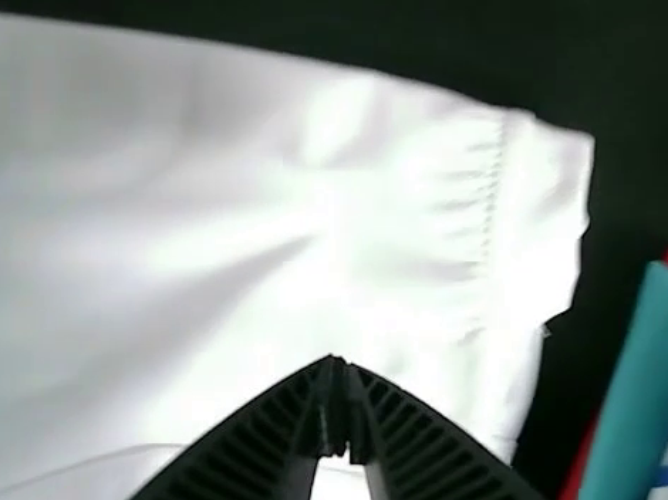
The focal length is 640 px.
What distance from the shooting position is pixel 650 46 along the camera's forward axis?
0.718 feet

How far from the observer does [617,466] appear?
0.18 m

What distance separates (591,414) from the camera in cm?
21.4

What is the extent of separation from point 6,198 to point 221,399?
0.297 feet

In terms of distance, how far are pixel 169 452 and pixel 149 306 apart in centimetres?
4.7

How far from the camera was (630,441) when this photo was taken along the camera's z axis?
0.592ft

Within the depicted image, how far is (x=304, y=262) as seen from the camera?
0.21 m

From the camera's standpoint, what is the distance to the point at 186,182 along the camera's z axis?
0.685 ft

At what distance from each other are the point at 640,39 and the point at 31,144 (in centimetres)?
20.2

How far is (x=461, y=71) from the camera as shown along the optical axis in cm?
21.5

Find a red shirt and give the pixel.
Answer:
(572, 487)

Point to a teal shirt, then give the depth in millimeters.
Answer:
(637, 414), 182 millimeters

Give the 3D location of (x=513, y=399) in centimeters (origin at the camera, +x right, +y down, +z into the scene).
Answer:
(6.0, 5.0, 21.2)

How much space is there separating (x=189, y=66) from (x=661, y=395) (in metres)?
0.17

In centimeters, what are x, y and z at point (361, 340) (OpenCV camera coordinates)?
(0.9, 3.0, 21.1)

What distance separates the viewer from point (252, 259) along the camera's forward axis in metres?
0.21
